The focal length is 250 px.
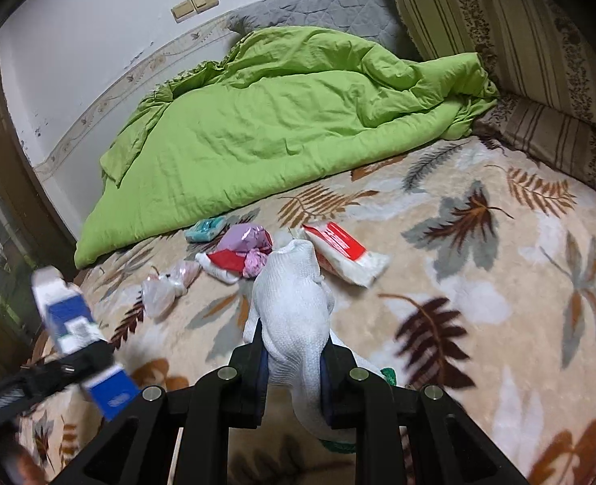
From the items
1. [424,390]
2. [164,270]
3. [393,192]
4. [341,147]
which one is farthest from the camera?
[341,147]

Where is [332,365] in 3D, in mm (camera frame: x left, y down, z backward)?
(-12, 43, -80)

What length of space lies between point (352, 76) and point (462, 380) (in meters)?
0.64

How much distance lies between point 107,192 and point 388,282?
74.2 cm

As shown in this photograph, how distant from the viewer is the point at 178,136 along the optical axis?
0.53 m

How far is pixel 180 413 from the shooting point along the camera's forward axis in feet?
0.18

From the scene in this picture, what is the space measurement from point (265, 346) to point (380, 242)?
0.21 meters

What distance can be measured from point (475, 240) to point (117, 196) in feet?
2.45

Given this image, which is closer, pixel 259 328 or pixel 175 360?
pixel 259 328

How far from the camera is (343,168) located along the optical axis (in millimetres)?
445

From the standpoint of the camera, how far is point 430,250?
0.23 metres

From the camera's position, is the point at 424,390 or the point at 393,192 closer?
the point at 424,390

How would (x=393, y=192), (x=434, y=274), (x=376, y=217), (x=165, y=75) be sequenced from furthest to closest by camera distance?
(x=165, y=75) → (x=393, y=192) → (x=376, y=217) → (x=434, y=274)

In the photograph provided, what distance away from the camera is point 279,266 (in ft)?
0.35

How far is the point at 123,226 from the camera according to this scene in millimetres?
514

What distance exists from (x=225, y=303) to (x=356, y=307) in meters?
0.15

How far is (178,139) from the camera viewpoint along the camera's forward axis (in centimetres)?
52.9

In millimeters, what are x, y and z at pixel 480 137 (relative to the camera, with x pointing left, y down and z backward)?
(-395, -235, -392)

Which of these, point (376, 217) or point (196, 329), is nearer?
point (196, 329)

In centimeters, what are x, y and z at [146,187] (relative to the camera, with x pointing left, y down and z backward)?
(36.8, -14.1, -51.6)

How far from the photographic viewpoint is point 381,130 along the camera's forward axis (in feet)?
1.45

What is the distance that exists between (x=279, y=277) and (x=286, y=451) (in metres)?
0.12

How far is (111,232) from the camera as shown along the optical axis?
515 millimetres
